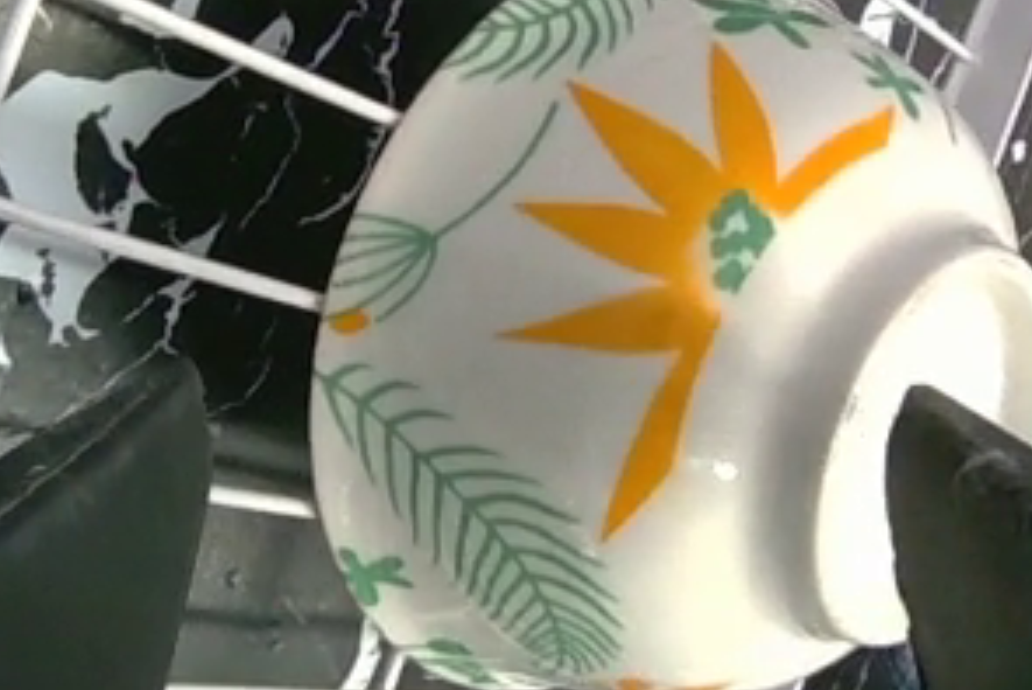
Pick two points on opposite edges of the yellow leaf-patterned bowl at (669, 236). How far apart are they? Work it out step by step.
Physical size ≈ 10.6 cm
Edge pixels: (440, 675), (885, 51)
Apparent size = √((885 - 440)² + (675 - 51)²) = 766 px
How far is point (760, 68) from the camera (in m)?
0.170
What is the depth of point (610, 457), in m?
0.159
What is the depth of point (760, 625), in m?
0.171
